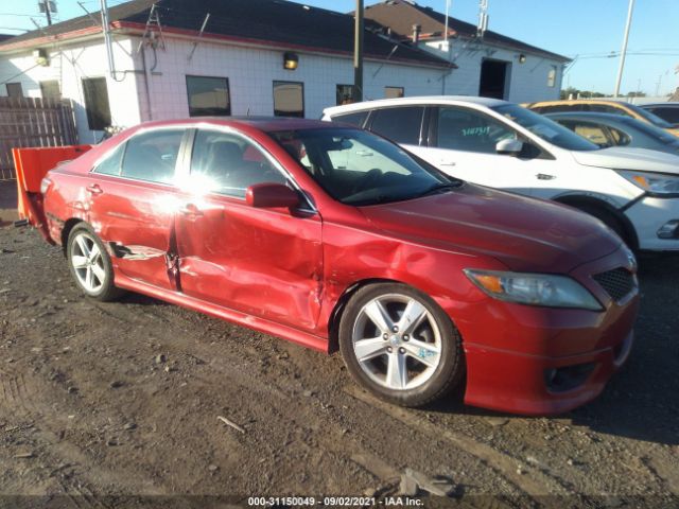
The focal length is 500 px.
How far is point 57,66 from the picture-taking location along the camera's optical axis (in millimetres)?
13016

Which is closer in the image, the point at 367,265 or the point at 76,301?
the point at 367,265

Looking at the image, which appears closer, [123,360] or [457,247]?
[457,247]

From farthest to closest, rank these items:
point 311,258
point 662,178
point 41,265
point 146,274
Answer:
point 41,265 > point 662,178 > point 146,274 > point 311,258

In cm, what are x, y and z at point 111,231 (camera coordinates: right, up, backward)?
(-181, 18, -401)

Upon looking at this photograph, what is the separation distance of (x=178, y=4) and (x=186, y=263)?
12488 millimetres

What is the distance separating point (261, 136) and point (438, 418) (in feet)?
6.73

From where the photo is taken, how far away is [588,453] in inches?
95.5

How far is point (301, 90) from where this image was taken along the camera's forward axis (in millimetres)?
14898

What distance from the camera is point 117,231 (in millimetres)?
3963

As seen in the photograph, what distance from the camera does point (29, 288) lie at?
4.75 m

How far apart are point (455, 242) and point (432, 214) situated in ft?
1.16

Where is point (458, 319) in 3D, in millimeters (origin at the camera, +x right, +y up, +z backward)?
(586, -321, -2473)

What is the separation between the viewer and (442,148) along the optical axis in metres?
5.71

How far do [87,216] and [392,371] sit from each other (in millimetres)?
2946

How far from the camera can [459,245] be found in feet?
8.35

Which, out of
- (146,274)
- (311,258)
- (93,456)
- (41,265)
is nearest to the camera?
(93,456)

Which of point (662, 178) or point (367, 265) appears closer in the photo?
point (367, 265)

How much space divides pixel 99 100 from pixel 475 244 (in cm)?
1244

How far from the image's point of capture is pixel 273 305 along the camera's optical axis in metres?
3.13

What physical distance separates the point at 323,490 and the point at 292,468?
207mm

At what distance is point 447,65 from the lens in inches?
794

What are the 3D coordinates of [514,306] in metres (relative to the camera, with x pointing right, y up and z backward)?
(0.83, -0.25, -2.39)
